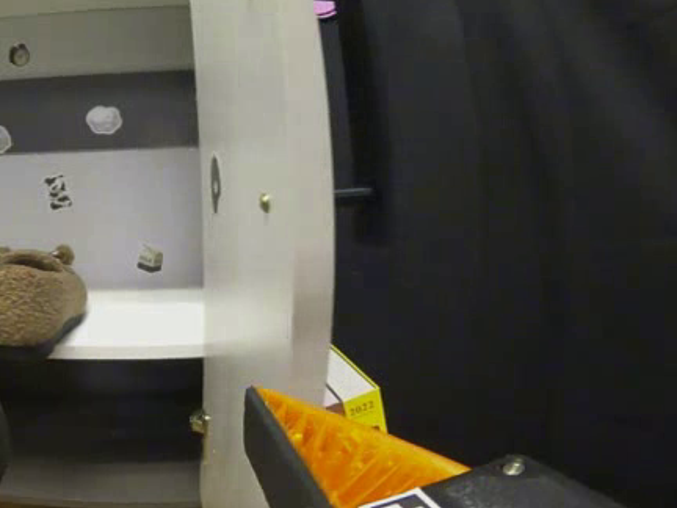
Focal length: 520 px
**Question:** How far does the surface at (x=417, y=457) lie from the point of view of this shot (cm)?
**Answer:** Depth: 11.8 centimeters.

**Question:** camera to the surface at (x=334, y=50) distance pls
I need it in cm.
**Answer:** Around 83.5 centimeters.

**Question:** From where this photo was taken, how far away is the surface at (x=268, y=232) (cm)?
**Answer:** Roughly 20.7 centimeters.

